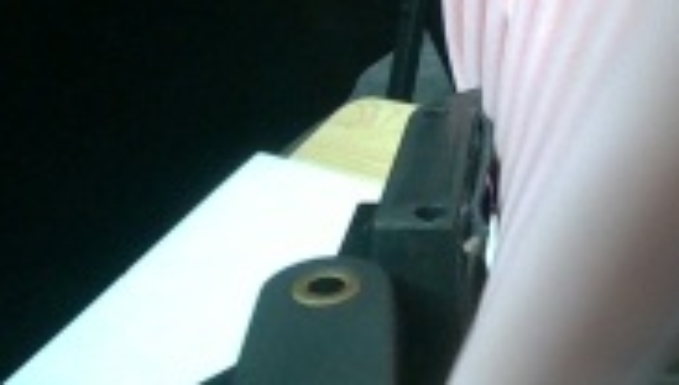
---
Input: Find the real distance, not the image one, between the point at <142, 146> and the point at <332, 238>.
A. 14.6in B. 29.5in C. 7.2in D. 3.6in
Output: B
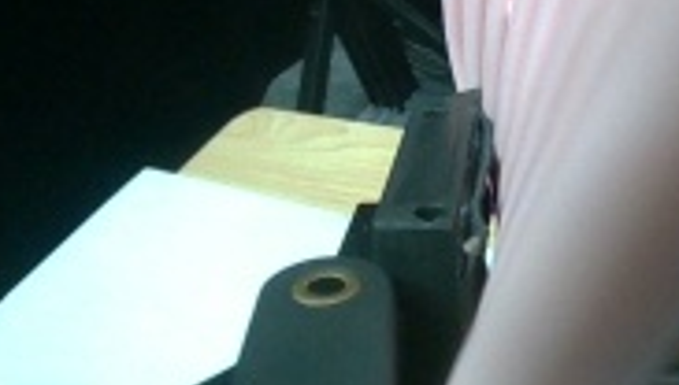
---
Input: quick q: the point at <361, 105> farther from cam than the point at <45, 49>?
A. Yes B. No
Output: A
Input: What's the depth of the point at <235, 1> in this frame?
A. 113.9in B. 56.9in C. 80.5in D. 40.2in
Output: B
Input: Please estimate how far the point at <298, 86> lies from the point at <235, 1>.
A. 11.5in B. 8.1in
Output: B
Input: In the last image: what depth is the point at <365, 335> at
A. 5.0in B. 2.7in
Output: B
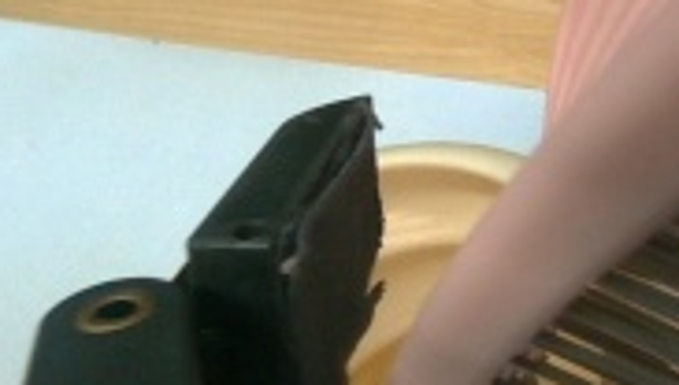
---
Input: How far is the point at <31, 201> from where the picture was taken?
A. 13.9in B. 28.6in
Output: A
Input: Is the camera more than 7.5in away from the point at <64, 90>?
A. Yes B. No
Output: A
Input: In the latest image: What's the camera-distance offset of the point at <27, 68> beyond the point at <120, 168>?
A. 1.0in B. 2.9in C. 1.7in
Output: B
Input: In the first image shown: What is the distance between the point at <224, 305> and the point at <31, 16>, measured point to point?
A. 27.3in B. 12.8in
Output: A
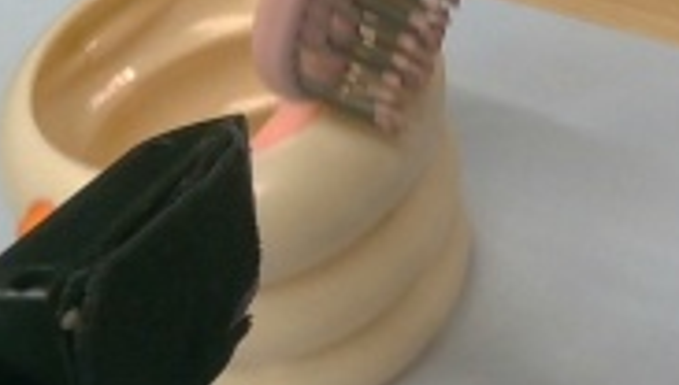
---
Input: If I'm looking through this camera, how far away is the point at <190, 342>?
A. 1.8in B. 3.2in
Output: B
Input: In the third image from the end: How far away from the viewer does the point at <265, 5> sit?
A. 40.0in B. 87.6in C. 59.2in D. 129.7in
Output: C
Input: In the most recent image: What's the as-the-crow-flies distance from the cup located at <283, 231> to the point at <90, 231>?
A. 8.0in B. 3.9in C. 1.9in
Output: B
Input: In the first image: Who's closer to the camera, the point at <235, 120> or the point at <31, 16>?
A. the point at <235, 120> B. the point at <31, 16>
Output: B
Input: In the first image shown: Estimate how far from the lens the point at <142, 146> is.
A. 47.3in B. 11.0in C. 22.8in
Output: A
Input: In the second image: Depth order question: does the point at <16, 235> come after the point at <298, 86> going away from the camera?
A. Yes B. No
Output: B
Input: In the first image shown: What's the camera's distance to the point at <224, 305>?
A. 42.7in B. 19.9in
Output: B
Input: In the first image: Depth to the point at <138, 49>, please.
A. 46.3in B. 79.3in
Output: A
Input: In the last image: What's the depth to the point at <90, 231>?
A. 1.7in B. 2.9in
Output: B
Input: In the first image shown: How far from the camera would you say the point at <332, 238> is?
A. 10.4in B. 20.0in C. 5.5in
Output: B
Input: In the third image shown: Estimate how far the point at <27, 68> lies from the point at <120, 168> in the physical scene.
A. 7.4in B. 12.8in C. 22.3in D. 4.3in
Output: D
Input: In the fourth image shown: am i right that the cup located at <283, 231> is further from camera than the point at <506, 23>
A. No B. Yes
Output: A
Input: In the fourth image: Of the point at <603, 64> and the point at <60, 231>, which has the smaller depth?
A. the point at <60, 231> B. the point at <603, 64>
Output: A
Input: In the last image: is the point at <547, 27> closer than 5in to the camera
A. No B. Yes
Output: A
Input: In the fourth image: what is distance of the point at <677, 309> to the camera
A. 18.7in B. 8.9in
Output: B
